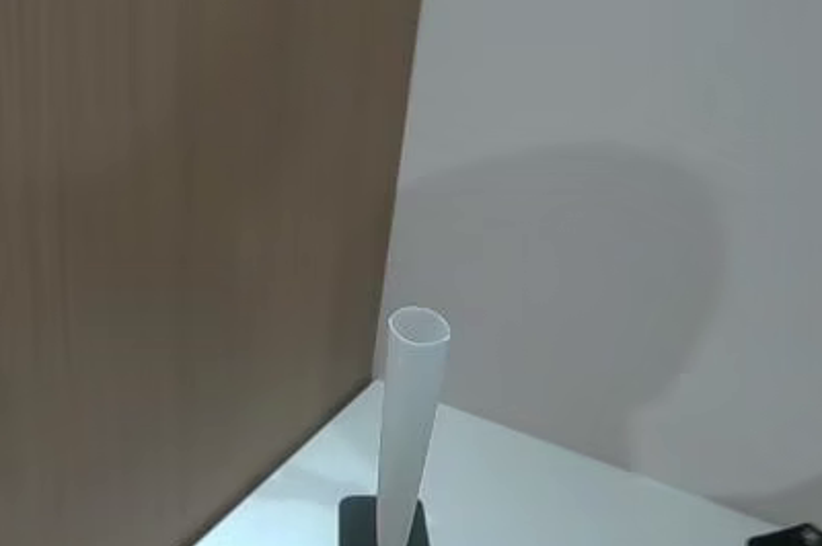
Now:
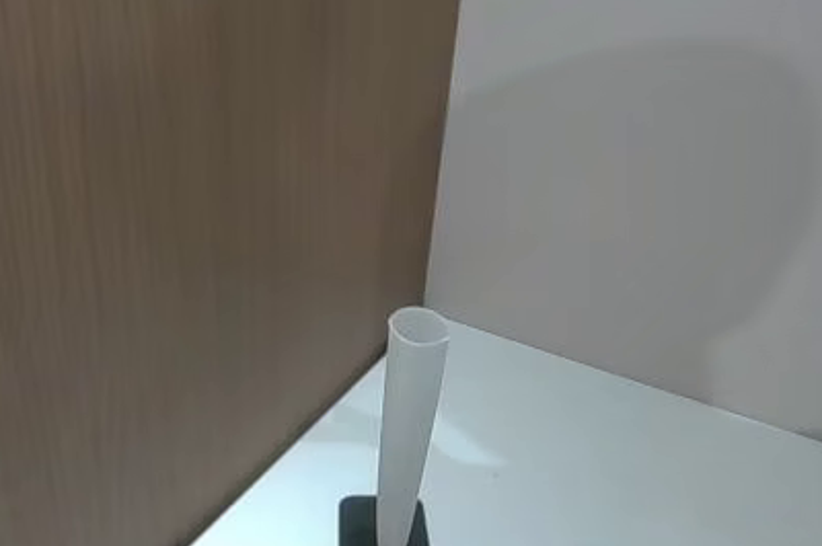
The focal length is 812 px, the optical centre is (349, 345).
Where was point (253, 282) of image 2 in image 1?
[212, 350]
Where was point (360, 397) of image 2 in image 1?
[309, 457]
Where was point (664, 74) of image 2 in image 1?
[587, 175]
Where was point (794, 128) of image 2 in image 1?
[698, 226]
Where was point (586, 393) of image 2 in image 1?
[518, 457]
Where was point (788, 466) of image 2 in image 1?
[698, 529]
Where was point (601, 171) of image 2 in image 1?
[532, 256]
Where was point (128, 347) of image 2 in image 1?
[96, 408]
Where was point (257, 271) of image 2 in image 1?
[216, 341]
